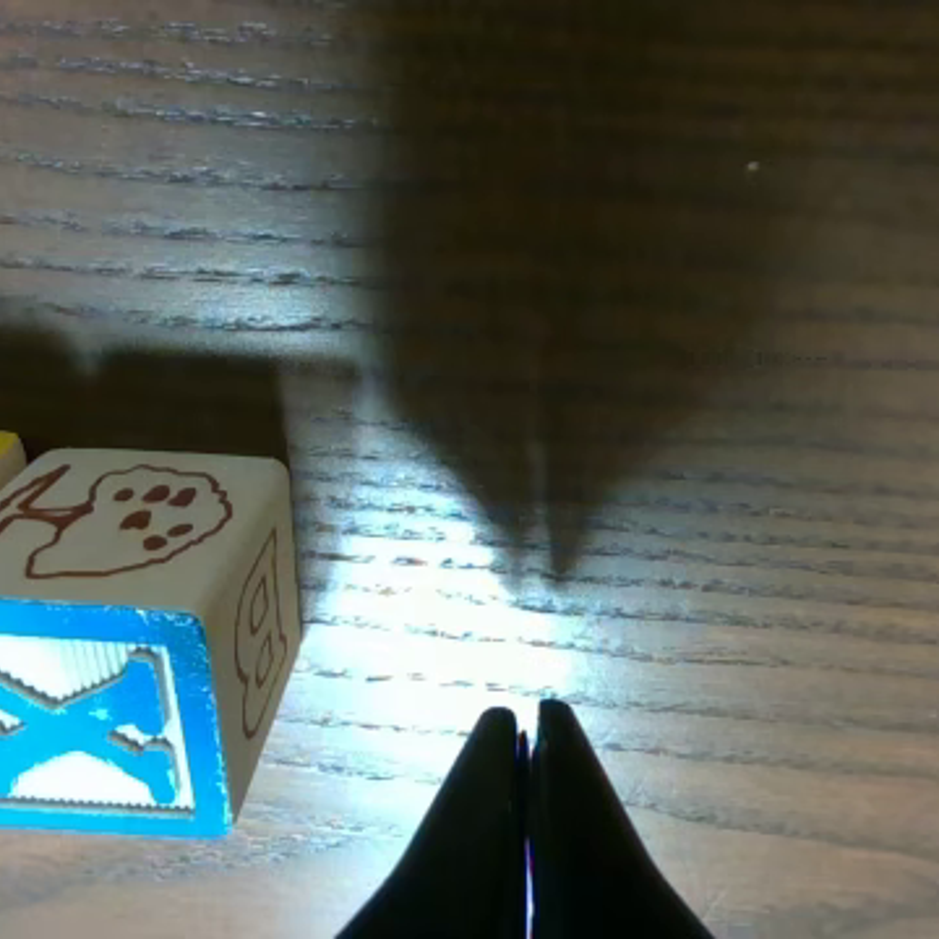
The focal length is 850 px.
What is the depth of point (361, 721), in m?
0.119
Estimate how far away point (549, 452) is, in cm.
10.0
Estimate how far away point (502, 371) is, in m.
0.095
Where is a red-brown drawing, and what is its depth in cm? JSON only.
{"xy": [149, 509], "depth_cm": 8.9}
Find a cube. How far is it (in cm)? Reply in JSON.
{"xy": [92, 622], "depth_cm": 7.5}
